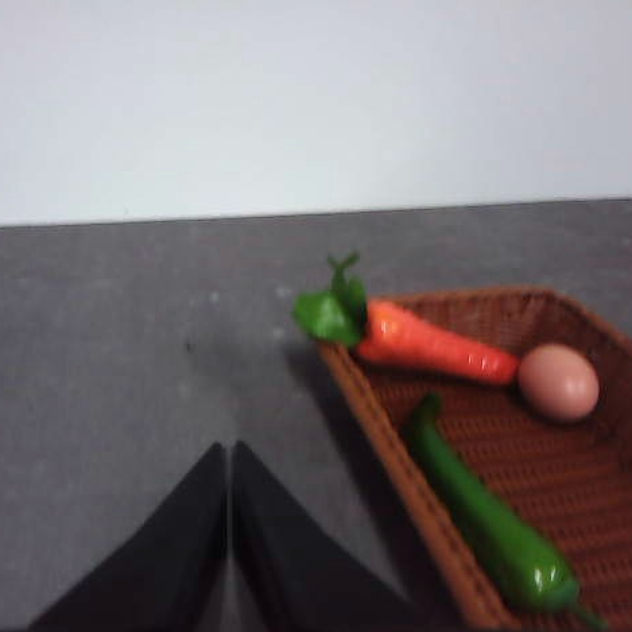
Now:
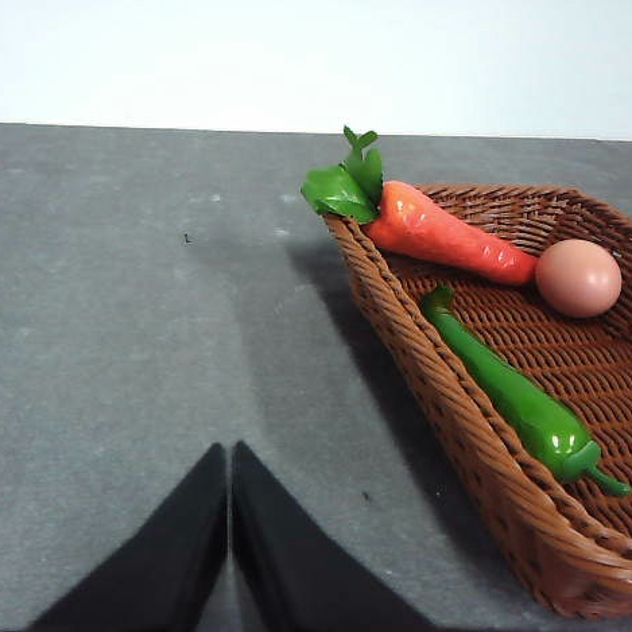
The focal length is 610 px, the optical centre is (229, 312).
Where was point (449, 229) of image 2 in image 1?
[433, 343]
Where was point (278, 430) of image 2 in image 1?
hidden
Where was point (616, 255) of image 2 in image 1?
[593, 356]
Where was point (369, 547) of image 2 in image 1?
out of view
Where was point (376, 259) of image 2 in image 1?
[363, 389]
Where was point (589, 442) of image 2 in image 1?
[568, 578]
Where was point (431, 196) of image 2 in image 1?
[415, 305]
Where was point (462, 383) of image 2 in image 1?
[446, 534]
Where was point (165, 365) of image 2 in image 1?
hidden
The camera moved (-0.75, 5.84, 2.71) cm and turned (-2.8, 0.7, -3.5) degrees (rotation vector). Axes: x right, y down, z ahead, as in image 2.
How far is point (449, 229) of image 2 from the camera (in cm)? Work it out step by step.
Match in image 1: (433, 343)
Lens distortion: small
With the camera's turn undone = (433, 343) rotated by (2.8, -0.7, 3.5) degrees = (423, 325)
Parallax in y = 325 − 229 = 96 px
Pixels from centre = 325 − 312 = 13 px
Depth = (focal length × move down − pixels from centre × move ahead) ÷ parallax = (610 × 5.84 − 13 × 2.71) ÷ 96 = (3562.4 − 35.23) ÷ 96 = 3527.17 ÷ 96 = 36.7 cm
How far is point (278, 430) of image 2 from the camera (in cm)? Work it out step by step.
Match in image 1: hidden, so can't triangulate
Depth by eye ≈ 29.9 cm
